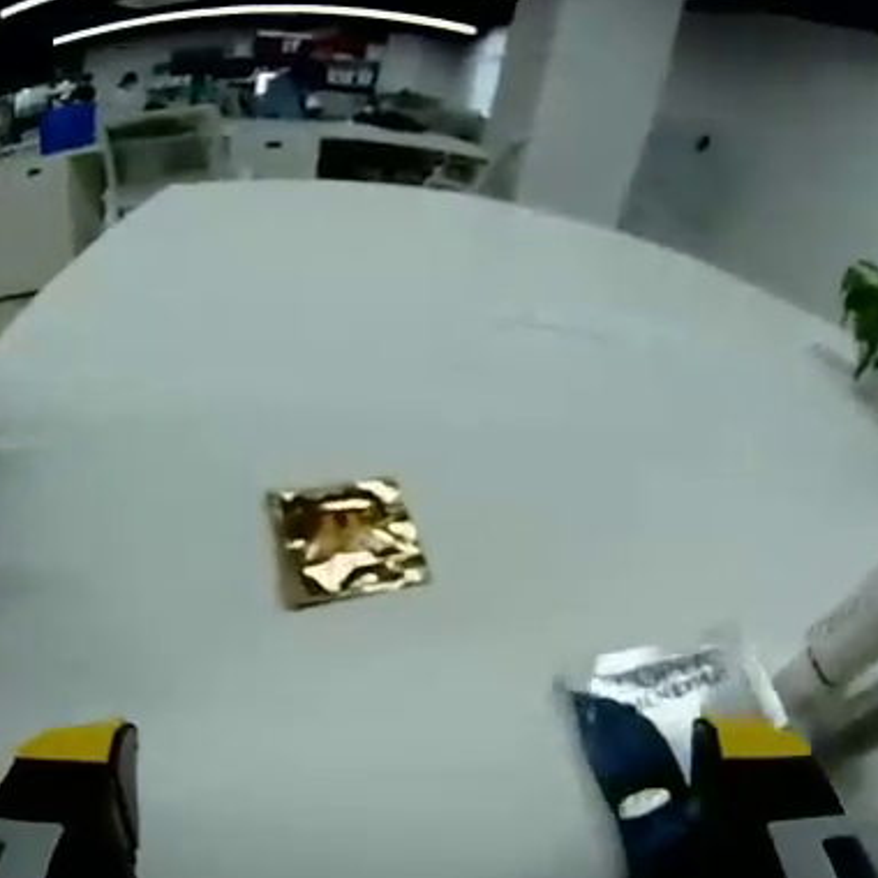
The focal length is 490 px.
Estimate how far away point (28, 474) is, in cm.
20.8
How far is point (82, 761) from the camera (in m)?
0.070
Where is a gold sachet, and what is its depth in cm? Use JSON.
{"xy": [345, 539], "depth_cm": 21.7}
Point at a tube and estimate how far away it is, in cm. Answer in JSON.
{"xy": [807, 678], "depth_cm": 16.8}
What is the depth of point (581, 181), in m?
2.267
